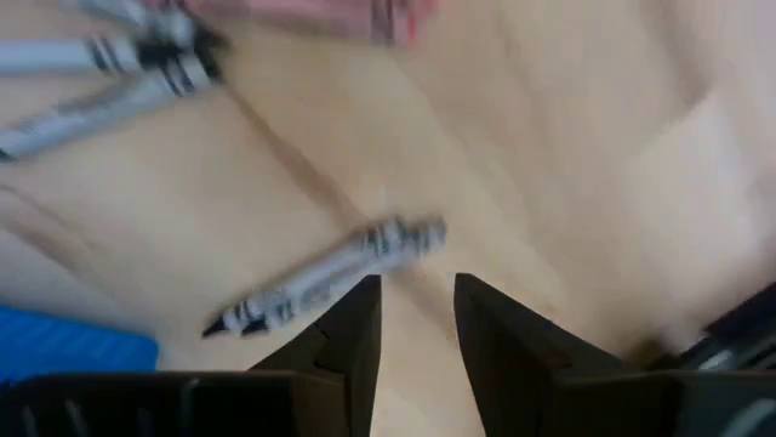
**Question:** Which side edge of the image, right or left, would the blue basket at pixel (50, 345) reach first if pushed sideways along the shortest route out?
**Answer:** Left.

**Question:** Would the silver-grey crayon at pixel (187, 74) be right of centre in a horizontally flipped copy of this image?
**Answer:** Yes.

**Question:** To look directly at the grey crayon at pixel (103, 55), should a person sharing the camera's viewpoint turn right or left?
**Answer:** Left.

